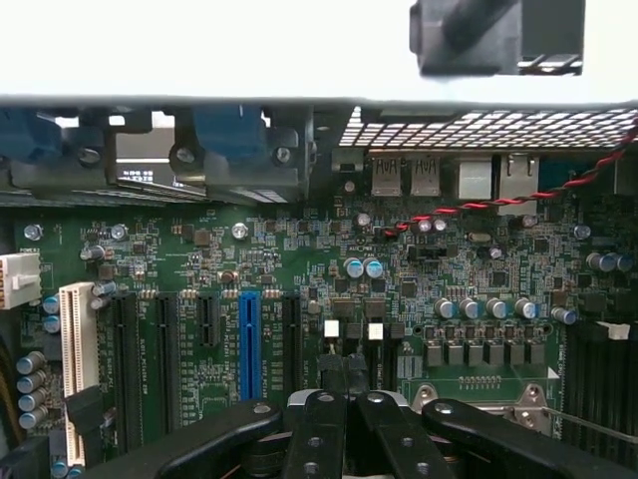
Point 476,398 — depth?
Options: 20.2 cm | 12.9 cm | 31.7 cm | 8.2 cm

20.2 cm

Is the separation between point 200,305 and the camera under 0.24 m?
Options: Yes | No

Yes

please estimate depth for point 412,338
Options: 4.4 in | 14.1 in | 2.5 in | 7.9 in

7.9 in

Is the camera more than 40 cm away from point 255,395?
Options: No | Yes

No

